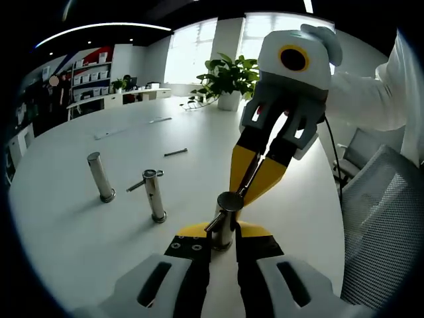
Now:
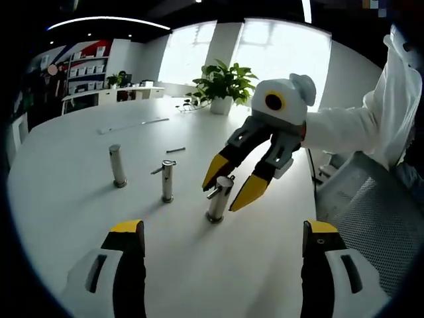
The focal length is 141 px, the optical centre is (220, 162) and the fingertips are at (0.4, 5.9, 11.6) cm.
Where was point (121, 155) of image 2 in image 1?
[101, 165]
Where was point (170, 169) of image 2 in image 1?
[154, 182]
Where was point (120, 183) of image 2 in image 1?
[107, 196]
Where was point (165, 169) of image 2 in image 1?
[147, 182]
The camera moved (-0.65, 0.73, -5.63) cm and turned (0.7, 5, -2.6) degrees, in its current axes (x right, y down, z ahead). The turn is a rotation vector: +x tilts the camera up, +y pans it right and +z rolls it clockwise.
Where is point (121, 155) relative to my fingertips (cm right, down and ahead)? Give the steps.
In image 1: (101, 165)
Lens distortion: too large to triangulate
Depth by eye ≈ 16.8 cm
Right of the camera ≈ -14.5 cm
Down from the camera ≈ -0.9 cm
Offset = (right, down, depth) - fingertips = (-14.5, -0.9, 16.8) - (0.4, 5.9, 11.6) = (-14.9, -6.8, 5.2) cm
Is that point where the fingertips would close? no
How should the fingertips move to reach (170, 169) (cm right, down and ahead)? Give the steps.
In image 1: (154, 182)
Lens distortion: small
Without the rotation = (154, 182) rotated by (-0.7, -5, 2.6) degrees = (137, 181)
Shift in x = 137 - 170 = -33 px
Pixels from centre = 137 - 220 = -83 px
Depth = (focal length × move right - pixels from centre × move ahead) / shift = (141 × (-0.65) - (-83) × (-5.63)) / (-33) = (-91.65 - 467.29) / (-33) = -558.94 / (-33) = 16.9 cm
Right of the camera ≈ -6.3 cm
Down from the camera ≈ 0.9 cm
Offset = (right, down, depth) - fingertips = (-6.3, 0.9, 16.9) - (0.4, 5.9, 11.6) = (-6.7, -5.0, 5.3) cm
Is that point where the fingertips would close? no
